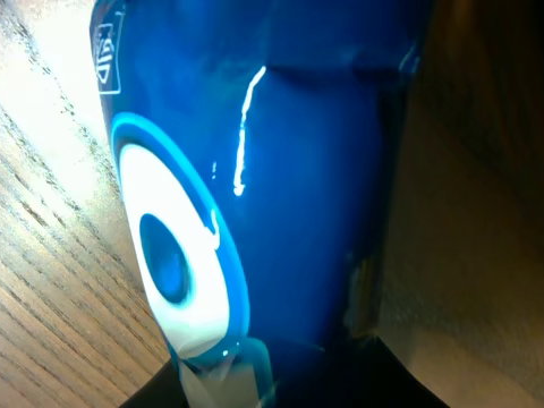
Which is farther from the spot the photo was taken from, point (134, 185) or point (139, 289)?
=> Point (139, 289)
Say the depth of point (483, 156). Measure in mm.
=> 84 millimeters
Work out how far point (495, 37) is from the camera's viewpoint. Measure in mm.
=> 74 millimeters
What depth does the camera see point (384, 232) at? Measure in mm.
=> 91 millimeters
